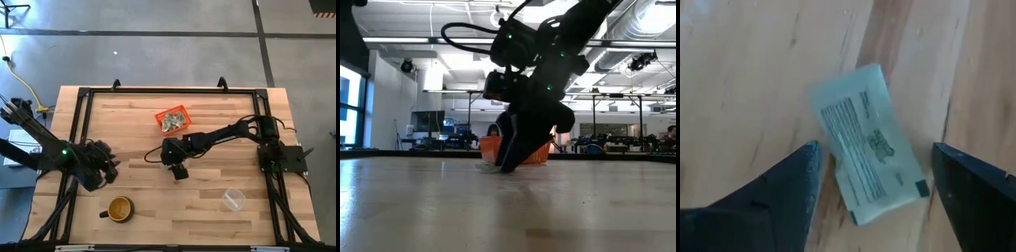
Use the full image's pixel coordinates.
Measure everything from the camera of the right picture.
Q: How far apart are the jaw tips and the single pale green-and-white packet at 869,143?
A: 0.6 cm.
